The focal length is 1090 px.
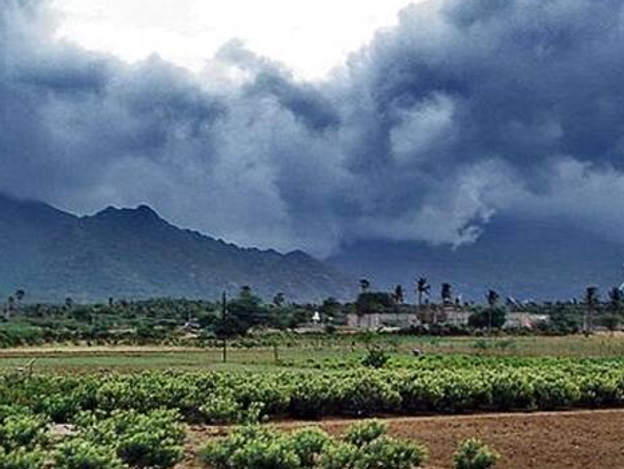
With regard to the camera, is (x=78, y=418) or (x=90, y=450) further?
(x=78, y=418)

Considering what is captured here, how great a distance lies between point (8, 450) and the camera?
19811 mm

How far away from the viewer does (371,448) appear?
1825cm

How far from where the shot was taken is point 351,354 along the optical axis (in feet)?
227

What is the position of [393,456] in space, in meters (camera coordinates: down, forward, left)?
(3.66, 18.05, -1.34)

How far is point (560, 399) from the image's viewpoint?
34710mm

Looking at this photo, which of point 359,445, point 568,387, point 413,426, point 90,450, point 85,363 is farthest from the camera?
point 85,363

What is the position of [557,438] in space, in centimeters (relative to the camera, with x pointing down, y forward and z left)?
(481, 2573, -578)

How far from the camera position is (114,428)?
20.3 meters

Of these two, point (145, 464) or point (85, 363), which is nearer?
point (145, 464)

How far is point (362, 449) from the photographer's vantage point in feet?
60.4

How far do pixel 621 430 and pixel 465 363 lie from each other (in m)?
21.1

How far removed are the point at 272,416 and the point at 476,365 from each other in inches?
699

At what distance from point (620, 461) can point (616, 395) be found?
14771 mm

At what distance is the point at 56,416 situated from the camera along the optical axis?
2738 centimetres

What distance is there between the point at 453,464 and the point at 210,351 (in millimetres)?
55911

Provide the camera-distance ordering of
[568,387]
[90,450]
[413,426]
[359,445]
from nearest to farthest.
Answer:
[90,450] → [359,445] → [413,426] → [568,387]

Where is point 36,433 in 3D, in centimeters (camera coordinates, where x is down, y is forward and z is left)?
(370, 2034, 511)

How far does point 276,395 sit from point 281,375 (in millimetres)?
4203

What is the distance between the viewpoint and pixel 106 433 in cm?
1942

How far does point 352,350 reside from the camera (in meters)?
77.2

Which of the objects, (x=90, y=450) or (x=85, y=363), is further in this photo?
(x=85, y=363)

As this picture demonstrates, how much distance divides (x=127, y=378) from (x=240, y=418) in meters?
6.20
